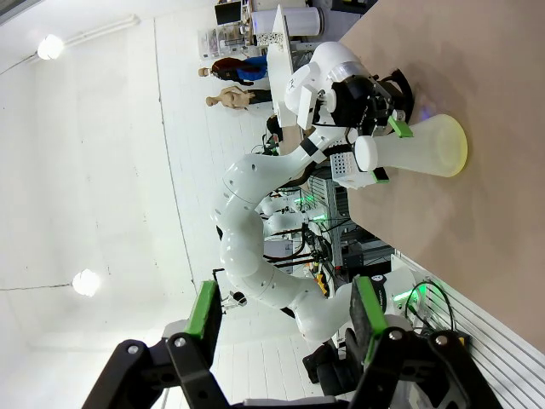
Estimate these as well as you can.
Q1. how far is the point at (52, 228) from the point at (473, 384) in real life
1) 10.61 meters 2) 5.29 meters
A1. 2)

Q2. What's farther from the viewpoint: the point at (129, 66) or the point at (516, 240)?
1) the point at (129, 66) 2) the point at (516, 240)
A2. 1)

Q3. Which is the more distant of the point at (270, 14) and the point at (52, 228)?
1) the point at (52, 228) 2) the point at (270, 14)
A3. 1)

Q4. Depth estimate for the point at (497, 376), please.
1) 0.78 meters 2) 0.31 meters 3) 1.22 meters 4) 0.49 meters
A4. 4)

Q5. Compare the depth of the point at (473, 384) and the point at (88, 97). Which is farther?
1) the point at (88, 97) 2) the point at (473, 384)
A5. 1)

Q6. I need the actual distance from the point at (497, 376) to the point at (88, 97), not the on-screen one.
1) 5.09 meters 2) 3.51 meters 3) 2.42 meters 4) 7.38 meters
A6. 1)

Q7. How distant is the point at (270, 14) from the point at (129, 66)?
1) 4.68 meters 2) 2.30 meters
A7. 2)

